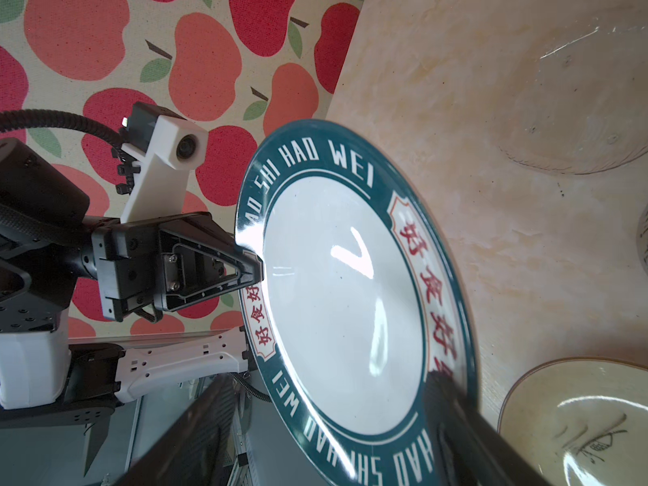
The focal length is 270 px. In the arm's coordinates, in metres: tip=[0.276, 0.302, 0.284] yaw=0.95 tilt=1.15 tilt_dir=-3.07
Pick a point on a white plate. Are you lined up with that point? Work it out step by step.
White plate: pixel (603, 422)
Spot straight below the gripper: (390, 377)
Gap right in the image ≈ 0.011 m
Gap up in the image ≈ -0.052 m
Image right, in the arm's axes = (cos(yaw), sin(yaw)) = (cos(0.95), sin(0.95)) = (0.582, 0.813)
Image up, in the arm's axes = (-sin(yaw), cos(yaw)) = (-0.813, 0.582)
Move = gap right * image right + gap up * image up = 0.011 * (0.582, 0.813) + (-0.052) * (-0.813, 0.582) = (0.049, -0.021) m
Goal = tip + move = (0.276, 0.302) + (0.049, -0.021) = (0.325, 0.281) m
Length of the move = sqrt(0.049^2 + (-0.021)^2) = 0.053 m
Lined up (within 0.02 m)? 0.053 >= 0.02, so no
